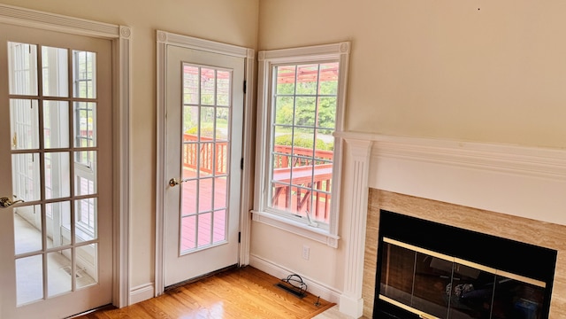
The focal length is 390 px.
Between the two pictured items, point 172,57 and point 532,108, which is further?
point 172,57

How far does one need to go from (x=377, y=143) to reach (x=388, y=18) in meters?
0.85

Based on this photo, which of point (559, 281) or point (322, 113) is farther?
point (322, 113)

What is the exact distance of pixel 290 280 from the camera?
3459 millimetres

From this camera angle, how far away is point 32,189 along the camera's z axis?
251cm

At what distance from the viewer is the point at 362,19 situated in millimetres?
2830

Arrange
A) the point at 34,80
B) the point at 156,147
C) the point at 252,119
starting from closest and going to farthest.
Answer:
the point at 34,80 → the point at 156,147 → the point at 252,119

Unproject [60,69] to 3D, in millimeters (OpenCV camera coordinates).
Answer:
(-1429, -577, 2537)

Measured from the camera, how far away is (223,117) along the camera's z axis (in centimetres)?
345

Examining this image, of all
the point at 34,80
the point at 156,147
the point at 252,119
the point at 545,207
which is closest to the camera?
the point at 545,207

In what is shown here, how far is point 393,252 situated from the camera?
109 inches

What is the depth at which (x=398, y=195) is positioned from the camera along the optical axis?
2678 millimetres

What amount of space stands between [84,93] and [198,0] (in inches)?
45.4

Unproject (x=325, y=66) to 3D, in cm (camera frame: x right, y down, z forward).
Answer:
(33, -74, 314)

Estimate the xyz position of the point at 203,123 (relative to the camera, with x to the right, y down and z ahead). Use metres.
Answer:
(-0.66, -0.30, 3.32)

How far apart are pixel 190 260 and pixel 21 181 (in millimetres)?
1446

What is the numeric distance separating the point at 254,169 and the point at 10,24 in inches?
83.4

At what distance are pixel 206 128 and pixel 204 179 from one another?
1.42 feet

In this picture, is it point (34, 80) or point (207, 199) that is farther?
point (207, 199)

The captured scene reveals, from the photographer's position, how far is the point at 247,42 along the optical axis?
139 inches

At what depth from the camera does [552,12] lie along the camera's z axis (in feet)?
6.73

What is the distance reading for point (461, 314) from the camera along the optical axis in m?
2.50

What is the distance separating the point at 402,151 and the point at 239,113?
1556 mm
